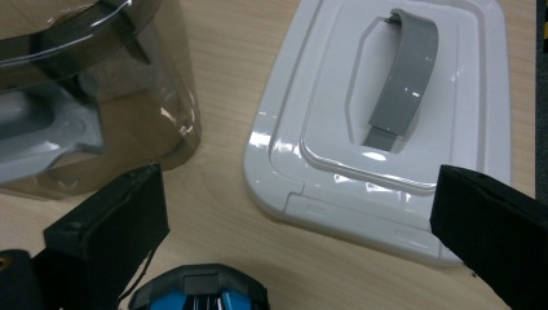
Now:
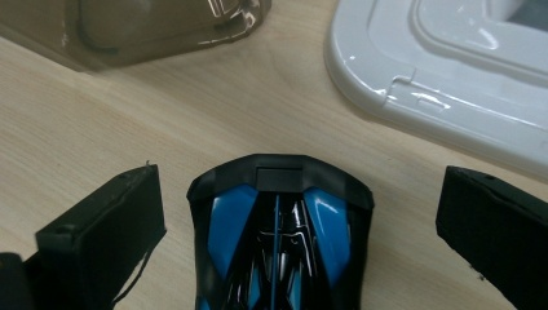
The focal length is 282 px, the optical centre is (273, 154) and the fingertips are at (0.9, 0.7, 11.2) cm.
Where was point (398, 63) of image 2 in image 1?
[293, 180]
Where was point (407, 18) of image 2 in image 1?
[299, 145]
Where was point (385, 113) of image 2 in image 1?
[287, 217]
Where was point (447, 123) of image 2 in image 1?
[331, 221]
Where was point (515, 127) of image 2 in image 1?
[377, 221]
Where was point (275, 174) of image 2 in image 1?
[197, 280]
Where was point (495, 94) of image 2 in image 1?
[363, 197]
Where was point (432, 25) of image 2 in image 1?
[314, 149]
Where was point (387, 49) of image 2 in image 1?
[285, 169]
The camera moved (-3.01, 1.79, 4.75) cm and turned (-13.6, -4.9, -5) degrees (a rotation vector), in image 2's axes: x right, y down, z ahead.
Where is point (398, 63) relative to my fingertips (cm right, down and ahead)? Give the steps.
Same point in image 1: (293, 180)
Lens distortion: small
Corrected for the turn = (293, 180) rotated by (13.6, 4.9, 5) degrees = (318, 115)
Parallax in x = 318 − 398 = -80 px
Pixels from centre = 318 − 273 = 45 px
Depth = (focal length × move right − pixels from centre × move ahead) ÷ parallax = (282 × (-3.01) − 45 × 4.75) ÷ (-80) = (-848.82 − 213.75) ÷ (-80) = -1062.57 ÷ (-80) = 13.3 cm
Right of the camera = (x − centre x) × depth ÷ focal length = (398 − 273) × 13.3 ÷ 282 = 5.9 cm
Down from the camera = (y − centre y) × depth ÷ focal length = (63 − 154) × 13.3 ÷ 282 = -4.3 cm
From the fingertips = (right, down, depth) − fingertips = (5.9, -4.3, 13.3) − (0.9, 0.7, 11.2) = (5.0, -5.0, 2.1) cm
Is that point where the fingertips would close? no
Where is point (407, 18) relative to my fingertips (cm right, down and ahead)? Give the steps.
Same point in image 1: (299, 145)
Lens distortion: small
Corrected for the turn = (299, 145) rotated by (13.6, 4.9, 5) degrees = (329, 79)
Parallax in x = 329 − 407 = -78 px
Pixels from centre = 329 − 273 = 56 px
Depth = (focal length × move right − pixels from centre × move ahead) ÷ parallax = (282 × (-3.01) − 56 × 4.75) ÷ (-78) = (-848.82 − 266) ÷ (-78) = -1114.82 ÷ (-78) = 14.3 cm
Right of the camera = (x − centre x) × depth ÷ focal length = (407 − 273) × 14.3 ÷ 282 = 6.8 cm
Down from the camera = (y − centre y) × depth ÷ focal length = (18 − 154) × 14.3 ÷ 282 = -6.9 cm
From the fingertips = (right, down, depth) − fingertips = (6.8, -6.9, 14.3) − (0.9, 0.7, 11.2) = (5.9, -7.6, 3.1) cm
Is that point where the fingertips would close? no
